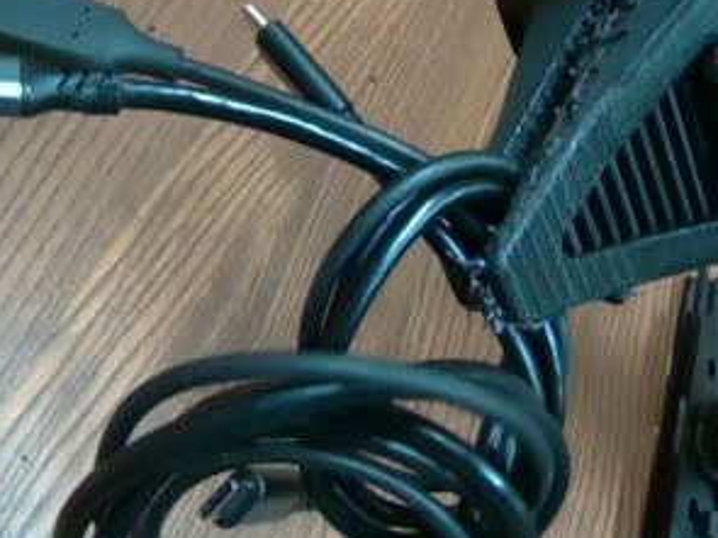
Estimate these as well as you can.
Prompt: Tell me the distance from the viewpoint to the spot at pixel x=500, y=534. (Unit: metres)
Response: Measured from the camera, the spot at pixel x=500, y=534 is 0.126 metres away.

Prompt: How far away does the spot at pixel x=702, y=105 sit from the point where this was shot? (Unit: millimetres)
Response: The distance from the camera to the spot at pixel x=702, y=105 is 158 millimetres.

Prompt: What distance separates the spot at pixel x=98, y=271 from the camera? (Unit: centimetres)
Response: The spot at pixel x=98, y=271 has a depth from the camera of 40.7 centimetres.

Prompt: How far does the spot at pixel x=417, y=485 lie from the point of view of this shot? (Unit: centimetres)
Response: Along the camera's viewing axis, the spot at pixel x=417, y=485 is 12.1 centimetres out.

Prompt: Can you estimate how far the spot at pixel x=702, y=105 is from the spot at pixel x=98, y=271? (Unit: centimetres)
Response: The spot at pixel x=702, y=105 lies at a distance from the spot at pixel x=98, y=271 of about 32.3 centimetres.

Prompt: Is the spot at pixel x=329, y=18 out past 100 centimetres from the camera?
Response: No.

